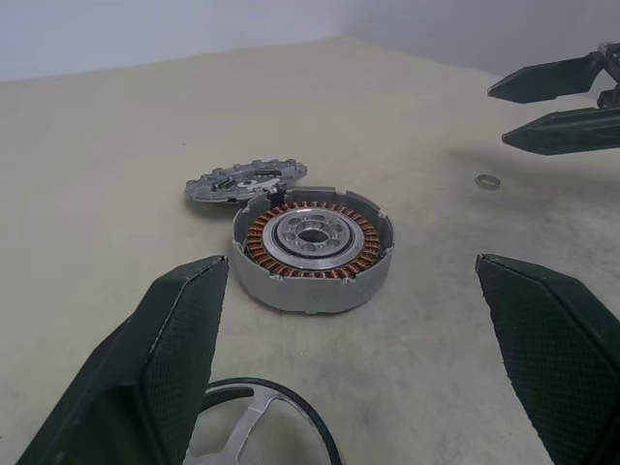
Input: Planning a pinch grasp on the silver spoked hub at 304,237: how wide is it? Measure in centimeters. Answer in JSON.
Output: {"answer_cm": 5.8}
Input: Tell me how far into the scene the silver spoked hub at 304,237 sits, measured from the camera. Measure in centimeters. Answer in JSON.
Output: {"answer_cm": 22.6}
